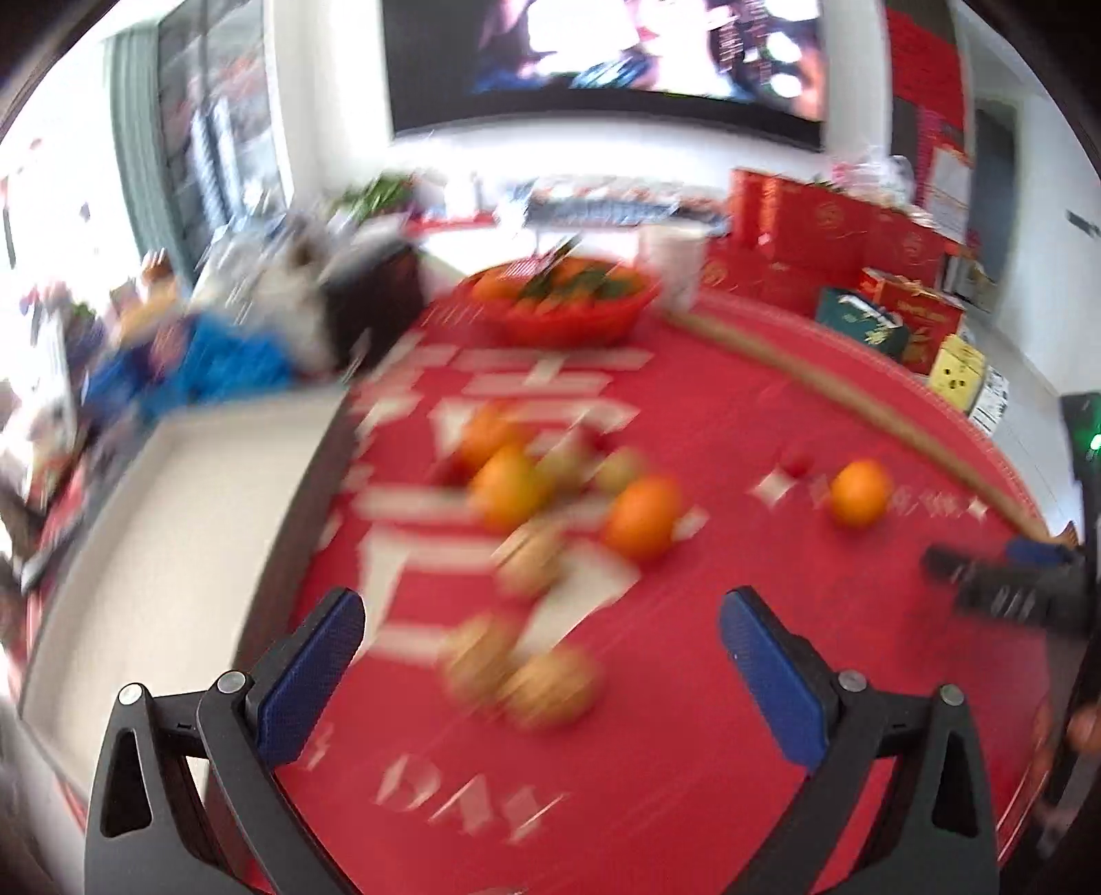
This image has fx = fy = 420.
### is the small orange fruit @ (510,489) over 15 millimeters wide
yes

### Give me the depth of the small orange fruit @ (510,489). A rough figure will do.
Roughly 188 millimeters from the viewpoint.

